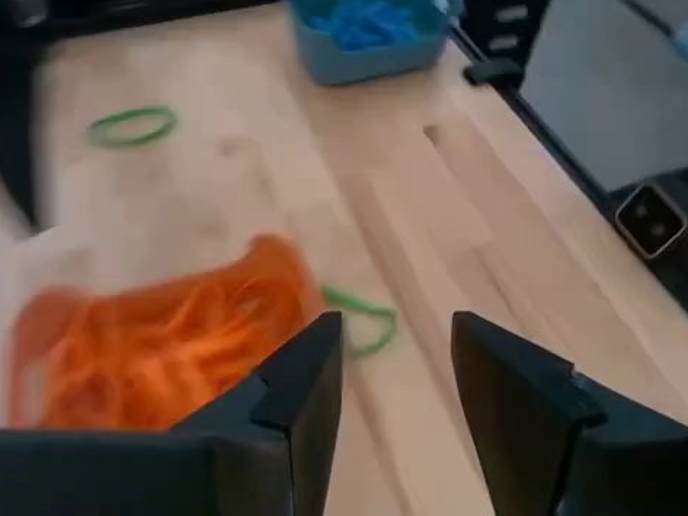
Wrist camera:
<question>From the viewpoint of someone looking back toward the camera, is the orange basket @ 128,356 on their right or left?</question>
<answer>right</answer>
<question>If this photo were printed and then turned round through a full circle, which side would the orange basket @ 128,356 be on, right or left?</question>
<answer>left</answer>
